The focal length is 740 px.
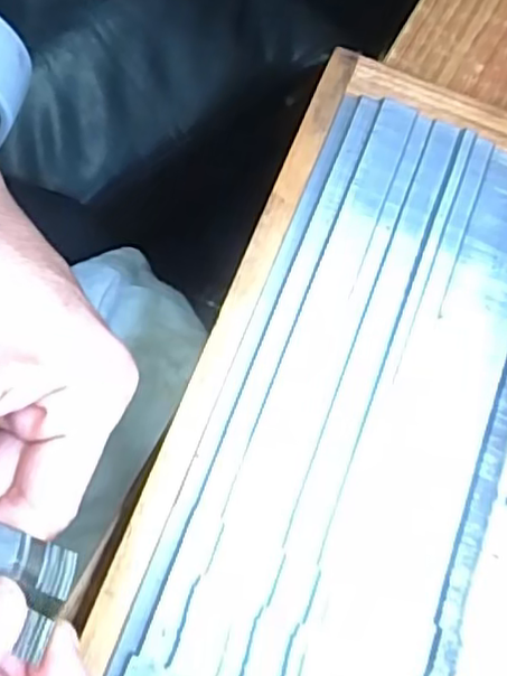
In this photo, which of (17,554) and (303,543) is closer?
(17,554)

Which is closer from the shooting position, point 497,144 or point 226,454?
point 226,454

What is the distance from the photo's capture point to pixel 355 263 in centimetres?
31.5

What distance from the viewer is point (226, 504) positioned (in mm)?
293

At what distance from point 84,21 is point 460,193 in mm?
530

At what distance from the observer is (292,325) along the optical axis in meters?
0.307

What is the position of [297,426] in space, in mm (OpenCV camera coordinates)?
(16, 32, 302)

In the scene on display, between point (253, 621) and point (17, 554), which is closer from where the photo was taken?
point (17, 554)

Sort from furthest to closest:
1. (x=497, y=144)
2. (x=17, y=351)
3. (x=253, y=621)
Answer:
(x=497, y=144) → (x=253, y=621) → (x=17, y=351)

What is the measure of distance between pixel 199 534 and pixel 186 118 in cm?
52.0

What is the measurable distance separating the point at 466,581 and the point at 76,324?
178 mm

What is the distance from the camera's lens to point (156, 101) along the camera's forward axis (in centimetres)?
70.8

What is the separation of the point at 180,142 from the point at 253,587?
522mm

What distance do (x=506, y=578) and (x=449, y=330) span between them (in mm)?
93

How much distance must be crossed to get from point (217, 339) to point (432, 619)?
0.127 meters

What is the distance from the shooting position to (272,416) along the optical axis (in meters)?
0.301

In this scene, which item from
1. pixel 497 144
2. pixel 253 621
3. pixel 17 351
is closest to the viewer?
pixel 17 351

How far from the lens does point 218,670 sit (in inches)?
11.12

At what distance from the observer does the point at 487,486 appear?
31.4 centimetres

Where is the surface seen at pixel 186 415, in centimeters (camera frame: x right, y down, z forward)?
(-2.7, 2.7, 28.8)

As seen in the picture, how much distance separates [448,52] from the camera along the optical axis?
1.161 ft

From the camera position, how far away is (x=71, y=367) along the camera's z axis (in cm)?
23.1

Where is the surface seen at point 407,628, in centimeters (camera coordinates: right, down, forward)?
(5.4, 10.1, 29.7)
